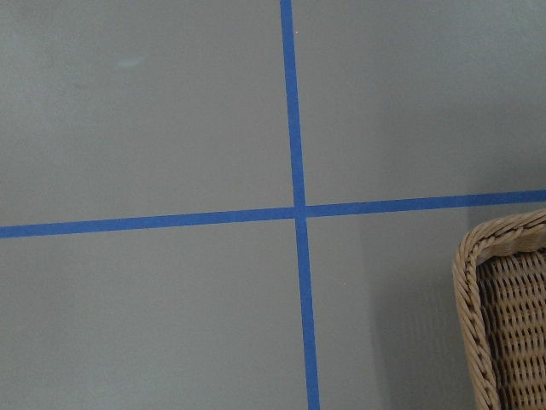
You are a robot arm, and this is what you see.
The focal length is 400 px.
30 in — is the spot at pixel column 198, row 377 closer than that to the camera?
Yes.
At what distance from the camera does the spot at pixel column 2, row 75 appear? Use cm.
36.0 cm.
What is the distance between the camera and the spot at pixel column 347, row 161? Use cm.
35.1 cm.
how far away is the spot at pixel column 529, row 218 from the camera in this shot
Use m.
0.279 m.
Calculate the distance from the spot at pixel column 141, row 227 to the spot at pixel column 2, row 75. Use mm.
190 mm.
